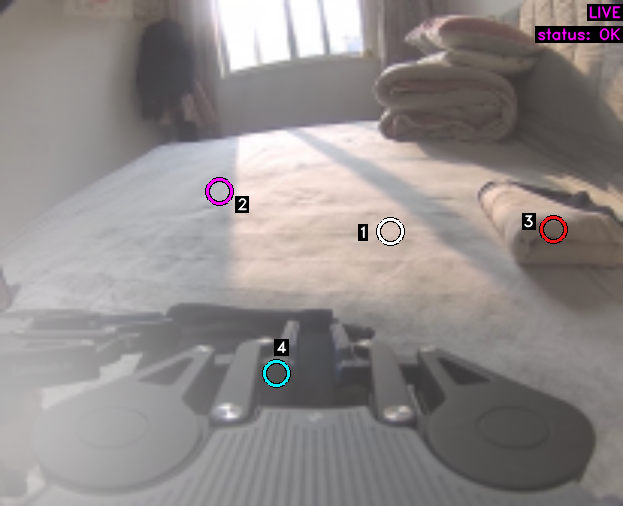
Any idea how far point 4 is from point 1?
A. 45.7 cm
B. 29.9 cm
B

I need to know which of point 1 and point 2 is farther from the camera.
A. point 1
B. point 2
B

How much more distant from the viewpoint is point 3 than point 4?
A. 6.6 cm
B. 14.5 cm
B

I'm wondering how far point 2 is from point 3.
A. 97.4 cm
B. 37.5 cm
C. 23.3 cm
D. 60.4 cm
D

